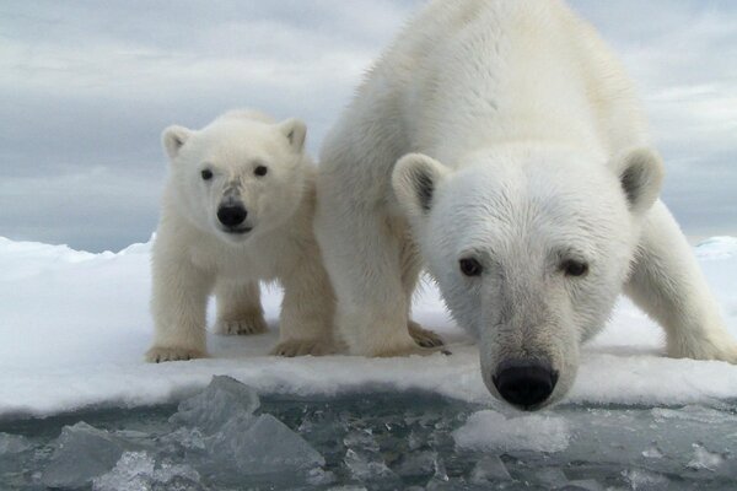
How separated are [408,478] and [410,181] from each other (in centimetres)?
107

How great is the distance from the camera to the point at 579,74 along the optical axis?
399 centimetres

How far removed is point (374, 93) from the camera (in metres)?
4.38

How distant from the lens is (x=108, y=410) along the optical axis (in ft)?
13.1

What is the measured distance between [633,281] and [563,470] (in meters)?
1.81

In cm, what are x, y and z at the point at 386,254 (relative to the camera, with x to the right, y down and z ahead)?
(9, 4, 454)

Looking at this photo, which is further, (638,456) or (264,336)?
(264,336)

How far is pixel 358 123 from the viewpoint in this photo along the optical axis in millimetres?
4406

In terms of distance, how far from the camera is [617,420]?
3633mm

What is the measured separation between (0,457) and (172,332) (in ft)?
6.03

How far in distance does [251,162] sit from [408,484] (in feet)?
8.25

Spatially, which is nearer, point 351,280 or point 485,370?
point 485,370

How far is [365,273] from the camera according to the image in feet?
14.8

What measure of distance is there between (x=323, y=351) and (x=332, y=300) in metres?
0.35

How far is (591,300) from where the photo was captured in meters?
3.09

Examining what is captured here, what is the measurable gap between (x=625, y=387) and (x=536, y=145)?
136 centimetres

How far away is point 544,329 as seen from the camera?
2.82 m

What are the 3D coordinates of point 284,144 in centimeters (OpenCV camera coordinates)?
(-47, -56, 524)

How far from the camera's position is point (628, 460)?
10.1 feet

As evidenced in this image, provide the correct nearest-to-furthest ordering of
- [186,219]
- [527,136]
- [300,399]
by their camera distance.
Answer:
[527,136] < [300,399] < [186,219]

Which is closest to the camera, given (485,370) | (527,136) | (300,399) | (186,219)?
(485,370)

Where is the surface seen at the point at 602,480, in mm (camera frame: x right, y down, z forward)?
(704, 708, 2836)

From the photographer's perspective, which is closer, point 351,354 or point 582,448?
point 582,448
